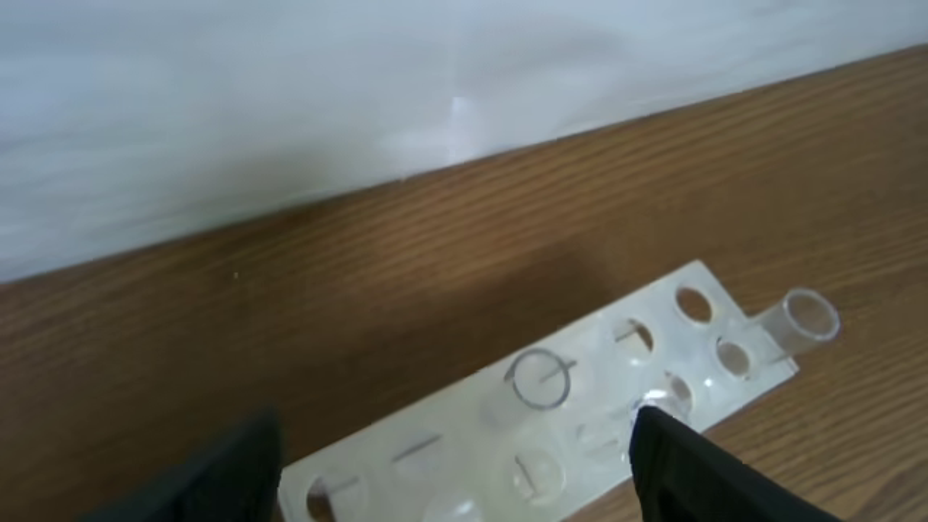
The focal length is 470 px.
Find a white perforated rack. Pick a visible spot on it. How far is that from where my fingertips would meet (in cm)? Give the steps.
Where the fingertips would meet: pixel (456, 435), depth ≈ 9.7 cm
White perforated rack: pixel (503, 450), depth ≈ 15.6 cm
Ahead = object depth - fingertip depth = 15.6 - 9.7 = 5.9 cm
Right of the fingertips ≈ 1.6 cm
Down from the fingertips ≈ 2.7 cm
Straight-line distance = √(ahead² + right² + down²) = √(5.9² + 1.6² + 2.7²) = 6.7 cm
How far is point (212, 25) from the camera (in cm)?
19.5
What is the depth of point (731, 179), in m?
0.335
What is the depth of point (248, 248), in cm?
29.0
